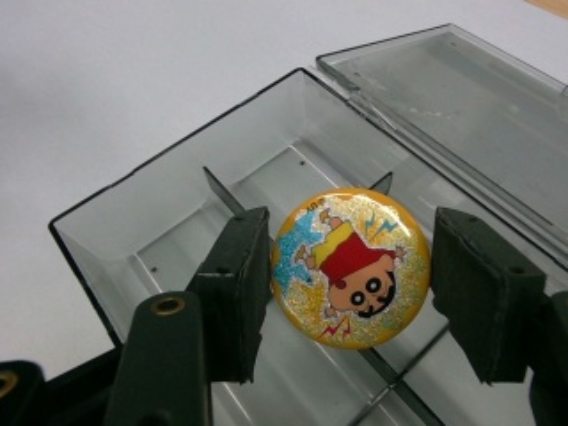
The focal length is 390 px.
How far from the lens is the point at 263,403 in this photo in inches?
5.68

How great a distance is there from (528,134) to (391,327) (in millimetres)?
159

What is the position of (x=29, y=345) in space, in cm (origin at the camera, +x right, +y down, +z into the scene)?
(-10.7, 5.6, 17.0)

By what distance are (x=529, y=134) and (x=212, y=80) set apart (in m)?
0.185

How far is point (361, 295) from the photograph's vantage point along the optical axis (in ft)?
0.285

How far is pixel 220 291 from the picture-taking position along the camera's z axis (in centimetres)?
7.2

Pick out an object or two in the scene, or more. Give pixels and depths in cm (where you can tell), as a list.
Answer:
- smoky clear divided box (128,220)
- round yellow badge (350,265): 8.8 cm

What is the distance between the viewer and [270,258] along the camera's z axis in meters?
0.099

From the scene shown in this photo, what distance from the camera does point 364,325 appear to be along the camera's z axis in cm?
8.7

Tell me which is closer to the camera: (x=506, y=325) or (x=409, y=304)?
(x=506, y=325)

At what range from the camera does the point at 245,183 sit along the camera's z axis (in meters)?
0.197

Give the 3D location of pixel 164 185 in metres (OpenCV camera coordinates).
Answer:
(-0.050, -0.012, 0.167)

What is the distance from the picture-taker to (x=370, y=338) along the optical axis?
88mm

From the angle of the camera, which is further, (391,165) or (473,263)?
(391,165)

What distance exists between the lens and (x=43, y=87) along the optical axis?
0.259 meters

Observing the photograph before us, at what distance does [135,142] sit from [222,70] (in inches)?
2.83

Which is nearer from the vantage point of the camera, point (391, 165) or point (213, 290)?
point (213, 290)

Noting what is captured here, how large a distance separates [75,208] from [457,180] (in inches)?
5.51
